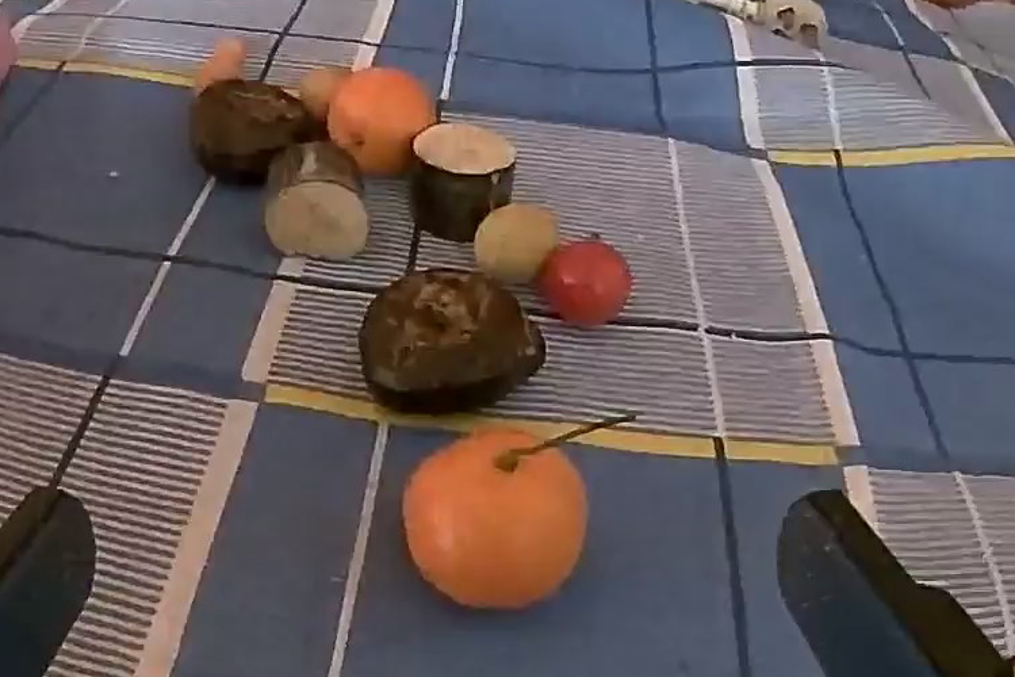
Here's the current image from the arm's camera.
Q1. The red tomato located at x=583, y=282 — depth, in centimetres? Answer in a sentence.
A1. Relative to the camera, the red tomato located at x=583, y=282 sits at a depth of 23.3 cm.

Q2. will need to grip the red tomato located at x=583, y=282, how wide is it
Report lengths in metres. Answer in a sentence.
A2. Width-wise, the red tomato located at x=583, y=282 comes in at 0.026 m.

